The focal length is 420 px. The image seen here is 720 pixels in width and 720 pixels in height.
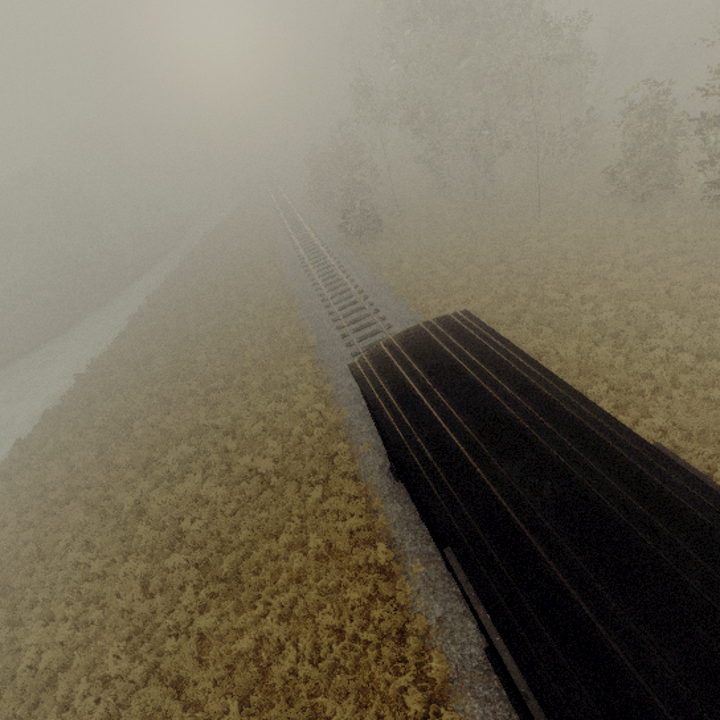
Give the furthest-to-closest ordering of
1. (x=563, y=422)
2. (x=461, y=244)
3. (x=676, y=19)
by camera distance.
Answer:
1. (x=676, y=19)
2. (x=461, y=244)
3. (x=563, y=422)

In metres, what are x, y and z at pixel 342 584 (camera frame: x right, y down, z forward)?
(-0.53, 6.23, 12.10)

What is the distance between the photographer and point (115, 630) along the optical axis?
12.9 metres

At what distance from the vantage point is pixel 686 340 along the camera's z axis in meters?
15.2

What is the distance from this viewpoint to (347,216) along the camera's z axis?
3126cm

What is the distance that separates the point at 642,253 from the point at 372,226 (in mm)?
18476

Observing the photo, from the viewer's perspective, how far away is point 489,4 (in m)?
22.8

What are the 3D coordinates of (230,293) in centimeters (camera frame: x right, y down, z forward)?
(-1030, -539, 3297)

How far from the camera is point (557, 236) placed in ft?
77.9

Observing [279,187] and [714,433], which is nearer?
[714,433]

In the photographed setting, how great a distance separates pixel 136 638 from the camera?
41.9ft

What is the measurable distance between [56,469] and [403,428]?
20994 millimetres

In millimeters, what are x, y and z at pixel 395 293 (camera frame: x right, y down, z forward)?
(1956, -3866, 24108)

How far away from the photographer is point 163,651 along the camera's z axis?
12322 mm

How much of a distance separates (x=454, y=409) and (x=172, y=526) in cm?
1219

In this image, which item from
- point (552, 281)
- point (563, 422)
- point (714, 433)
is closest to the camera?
point (563, 422)

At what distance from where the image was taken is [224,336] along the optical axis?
2674 centimetres

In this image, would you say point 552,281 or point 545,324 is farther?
point 552,281

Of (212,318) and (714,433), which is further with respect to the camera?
(212,318)
